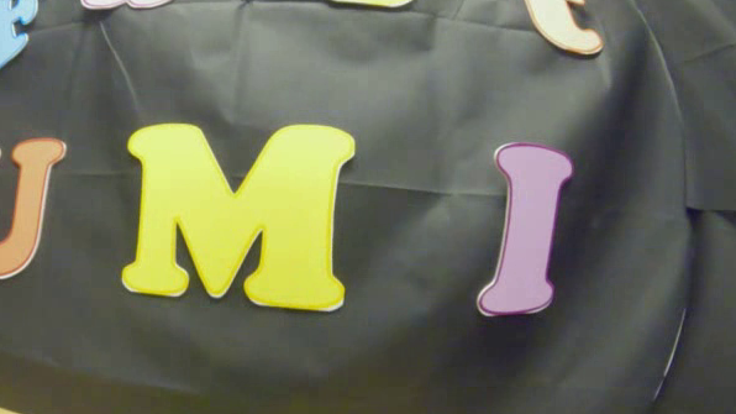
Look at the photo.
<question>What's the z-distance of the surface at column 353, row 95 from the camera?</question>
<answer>21.4 inches</answer>
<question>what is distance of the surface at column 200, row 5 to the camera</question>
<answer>20.3 inches</answer>
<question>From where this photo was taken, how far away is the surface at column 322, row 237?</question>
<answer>20.5 inches</answer>
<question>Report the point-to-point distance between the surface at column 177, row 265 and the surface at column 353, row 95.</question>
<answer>14.4 inches</answer>
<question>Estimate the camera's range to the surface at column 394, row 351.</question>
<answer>21.0 inches</answer>
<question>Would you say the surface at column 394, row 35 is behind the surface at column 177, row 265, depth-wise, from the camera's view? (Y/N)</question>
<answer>Y</answer>
